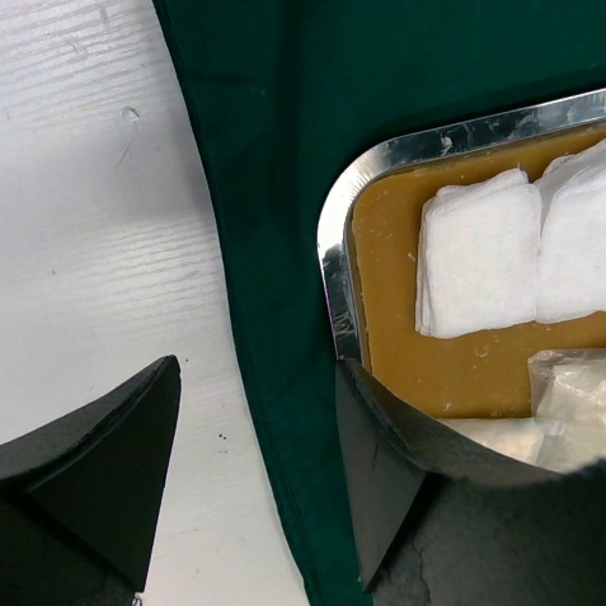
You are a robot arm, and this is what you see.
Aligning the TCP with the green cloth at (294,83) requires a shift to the right.
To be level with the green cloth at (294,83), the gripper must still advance 9.7 centimetres.
